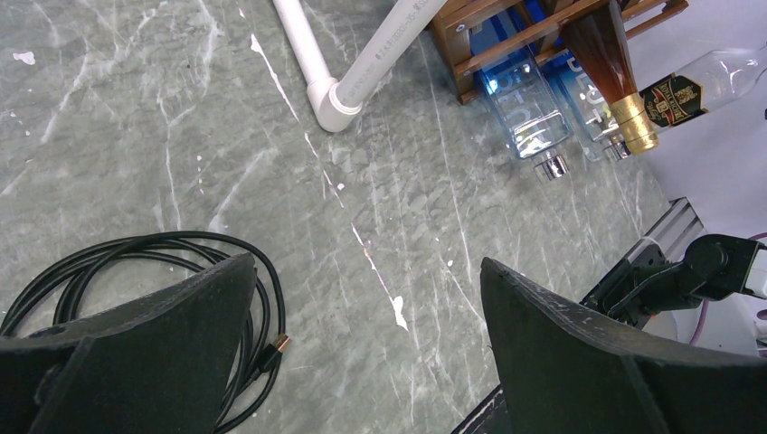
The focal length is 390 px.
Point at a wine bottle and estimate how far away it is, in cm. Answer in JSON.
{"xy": [720, 76], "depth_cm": 46.3}
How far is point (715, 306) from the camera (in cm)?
65.4
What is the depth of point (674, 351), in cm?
6.5
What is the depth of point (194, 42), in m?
0.35
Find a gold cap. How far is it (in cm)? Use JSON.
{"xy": [629, 113], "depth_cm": 41.8}
